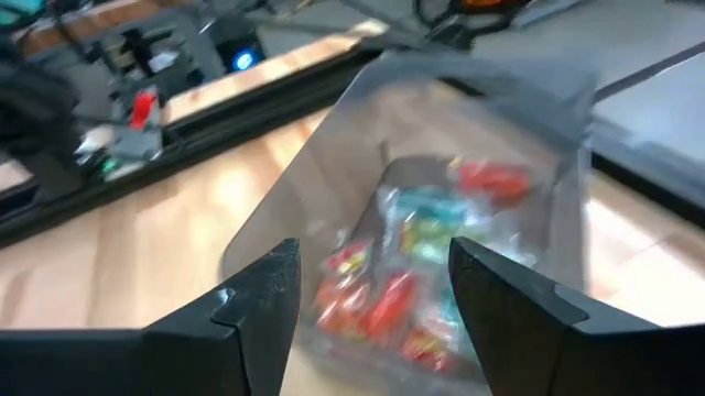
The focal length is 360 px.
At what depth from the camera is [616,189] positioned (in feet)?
0.744

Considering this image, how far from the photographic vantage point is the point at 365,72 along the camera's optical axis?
9.05 inches

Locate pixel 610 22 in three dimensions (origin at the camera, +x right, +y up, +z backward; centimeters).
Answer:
(151.9, 100.1, -206.3)

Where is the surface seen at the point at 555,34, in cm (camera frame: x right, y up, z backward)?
(121.4, 94.3, -209.4)

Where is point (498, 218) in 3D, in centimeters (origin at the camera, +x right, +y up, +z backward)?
(8.8, -1.4, -21.3)

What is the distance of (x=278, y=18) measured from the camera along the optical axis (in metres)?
3.227

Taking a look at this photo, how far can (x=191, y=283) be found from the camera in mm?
244

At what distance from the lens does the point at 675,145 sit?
1.312 metres

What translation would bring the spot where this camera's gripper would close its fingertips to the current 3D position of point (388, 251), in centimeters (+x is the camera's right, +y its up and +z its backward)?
(1.1, -1.4, -9.6)

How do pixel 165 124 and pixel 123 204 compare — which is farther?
pixel 165 124

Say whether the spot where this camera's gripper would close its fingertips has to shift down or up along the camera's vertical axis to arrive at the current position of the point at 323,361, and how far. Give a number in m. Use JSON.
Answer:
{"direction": "down", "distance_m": 0.067}

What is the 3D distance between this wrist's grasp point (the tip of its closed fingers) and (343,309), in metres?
0.082

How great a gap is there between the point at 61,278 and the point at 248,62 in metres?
1.636

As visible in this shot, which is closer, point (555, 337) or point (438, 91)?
point (555, 337)

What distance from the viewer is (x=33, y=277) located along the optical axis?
0.921ft

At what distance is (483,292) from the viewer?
0.284 feet

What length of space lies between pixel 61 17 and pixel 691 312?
1.392 meters

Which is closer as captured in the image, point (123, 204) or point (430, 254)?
point (430, 254)

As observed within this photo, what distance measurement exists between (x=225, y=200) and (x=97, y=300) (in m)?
0.113

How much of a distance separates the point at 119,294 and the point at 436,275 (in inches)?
8.66

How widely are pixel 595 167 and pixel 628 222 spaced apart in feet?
0.153

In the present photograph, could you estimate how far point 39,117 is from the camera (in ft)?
0.900

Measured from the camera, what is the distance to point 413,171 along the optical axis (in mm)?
253

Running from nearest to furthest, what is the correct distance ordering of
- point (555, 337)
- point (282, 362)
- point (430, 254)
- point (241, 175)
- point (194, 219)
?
point (555, 337) → point (282, 362) → point (430, 254) → point (194, 219) → point (241, 175)

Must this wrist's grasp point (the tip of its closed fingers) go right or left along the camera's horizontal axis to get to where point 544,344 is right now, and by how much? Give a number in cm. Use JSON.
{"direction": "right", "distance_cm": 2.5}

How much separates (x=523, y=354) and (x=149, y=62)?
9.786 feet

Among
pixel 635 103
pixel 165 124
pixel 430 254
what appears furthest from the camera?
pixel 635 103
